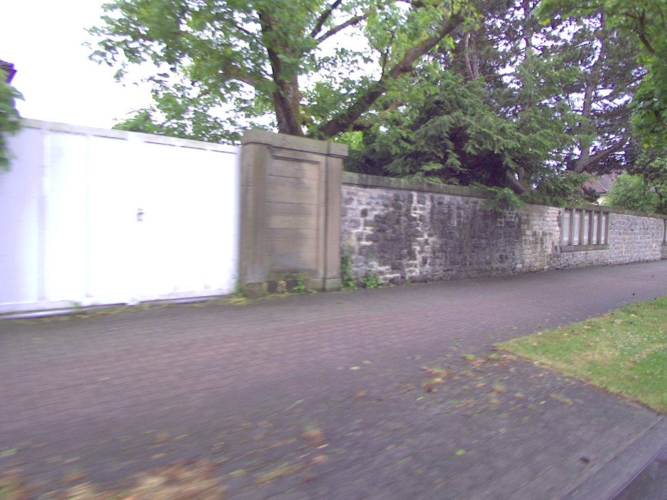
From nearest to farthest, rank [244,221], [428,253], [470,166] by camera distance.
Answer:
1. [244,221]
2. [428,253]
3. [470,166]

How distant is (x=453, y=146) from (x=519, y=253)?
11.0 feet

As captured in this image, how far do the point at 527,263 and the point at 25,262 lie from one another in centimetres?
1159

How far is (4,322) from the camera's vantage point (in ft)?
17.4

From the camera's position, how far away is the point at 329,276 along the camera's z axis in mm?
7964

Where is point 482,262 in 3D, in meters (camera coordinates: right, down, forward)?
(3.64, 0.28, 11.28)

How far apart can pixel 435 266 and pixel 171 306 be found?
5.81 meters

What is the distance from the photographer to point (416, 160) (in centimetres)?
1154

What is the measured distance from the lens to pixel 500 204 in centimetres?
1091

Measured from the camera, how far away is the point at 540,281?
10878 millimetres

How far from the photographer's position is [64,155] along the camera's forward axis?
5836 mm

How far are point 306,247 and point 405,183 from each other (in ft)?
8.97

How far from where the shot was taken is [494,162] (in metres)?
13.6

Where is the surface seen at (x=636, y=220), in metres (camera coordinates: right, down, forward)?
(13.49, -1.28, 20.07)

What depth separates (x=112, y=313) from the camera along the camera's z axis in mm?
5946

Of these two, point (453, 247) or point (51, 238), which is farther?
point (453, 247)

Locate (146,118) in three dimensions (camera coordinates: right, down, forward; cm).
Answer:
(-486, -329, 1238)

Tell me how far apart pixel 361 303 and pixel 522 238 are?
7382 mm

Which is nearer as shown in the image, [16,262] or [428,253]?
[16,262]

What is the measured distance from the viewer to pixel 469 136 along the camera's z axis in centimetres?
1206

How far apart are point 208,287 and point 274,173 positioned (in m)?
1.95

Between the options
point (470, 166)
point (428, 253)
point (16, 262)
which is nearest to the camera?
point (16, 262)

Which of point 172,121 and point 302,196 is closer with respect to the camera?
point 302,196
